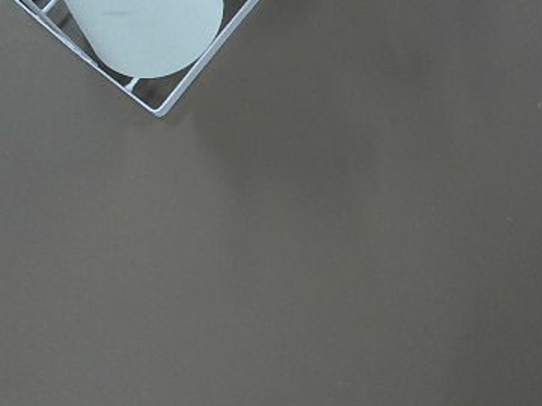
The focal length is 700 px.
camera depth of the surface at (271, 260) - 43.5 centimetres.
line length the surface at (271, 260) to the surface at (372, 71) - 13.6 centimetres.
range to the surface at (455, 184) - 43.3 centimetres.
the surface at (56, 122) to the surface at (42, 26) straight line - 6.7 centimetres.
the surface at (151, 27) distance to camera - 32.7 centimetres.
